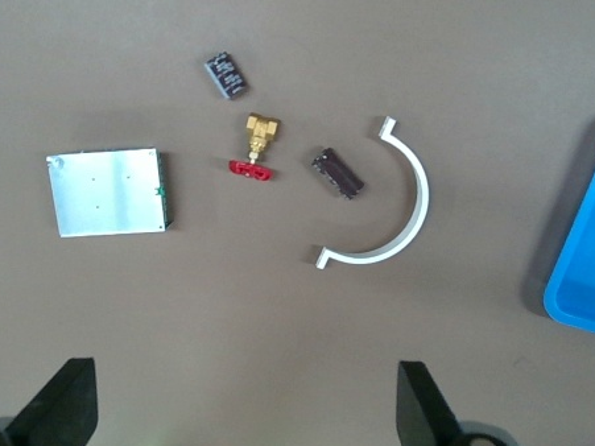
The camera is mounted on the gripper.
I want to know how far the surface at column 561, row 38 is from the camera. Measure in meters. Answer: The surface at column 561, row 38 sits about 0.583 m away.
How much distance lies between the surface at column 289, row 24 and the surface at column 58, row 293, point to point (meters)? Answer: Estimated: 0.450 m.
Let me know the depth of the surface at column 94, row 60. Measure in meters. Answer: That's 0.584 m.
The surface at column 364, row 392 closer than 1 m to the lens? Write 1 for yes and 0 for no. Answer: 1
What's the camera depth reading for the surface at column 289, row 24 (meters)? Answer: I'd say 0.576 m.
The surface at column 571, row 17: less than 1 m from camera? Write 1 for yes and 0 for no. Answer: 1
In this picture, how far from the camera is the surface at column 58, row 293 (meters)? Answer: Approximately 0.661 m.
